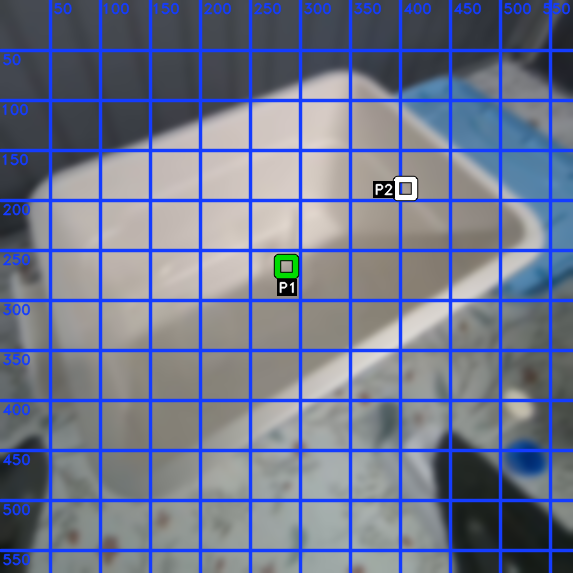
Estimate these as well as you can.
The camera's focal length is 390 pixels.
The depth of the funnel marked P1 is 45.7 cm.
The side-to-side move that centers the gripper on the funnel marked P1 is 6.1 cm right.
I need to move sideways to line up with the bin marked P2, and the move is 16.1 cm right.
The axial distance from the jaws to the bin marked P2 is 28.5 cm.
